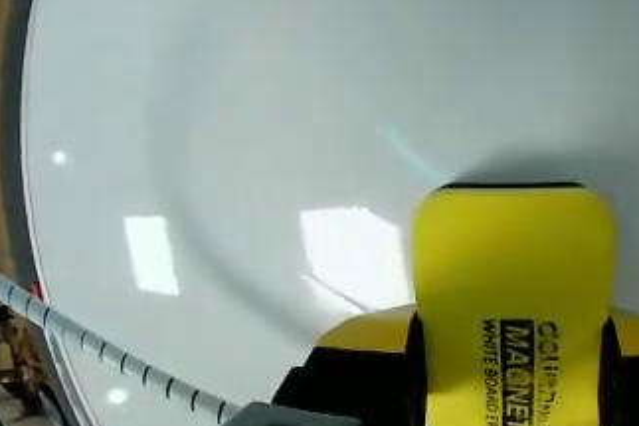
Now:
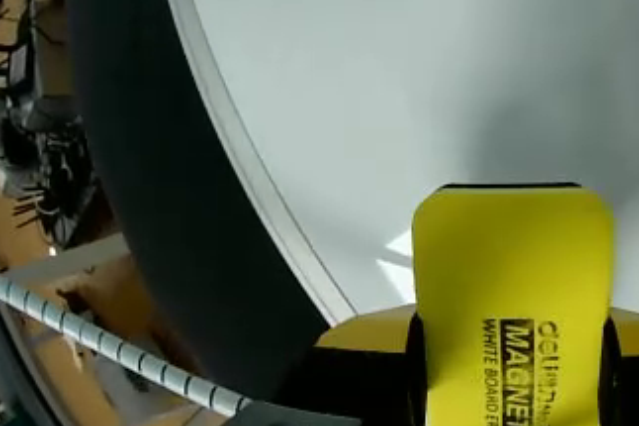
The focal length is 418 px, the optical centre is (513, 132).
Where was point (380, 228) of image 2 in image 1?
[46, 216]
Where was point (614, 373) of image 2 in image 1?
on the gripper
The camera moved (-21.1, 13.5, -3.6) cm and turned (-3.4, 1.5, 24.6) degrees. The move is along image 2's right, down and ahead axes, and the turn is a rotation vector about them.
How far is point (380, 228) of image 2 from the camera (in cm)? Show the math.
Match in image 1: (46, 216)
Lens distortion: too large to triangulate
Depth by eye: about 17.1 cm
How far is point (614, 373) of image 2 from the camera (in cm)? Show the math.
Match in image 1: it moves with the camera, so can't triangulate
Depth by eye: about 7.5 cm
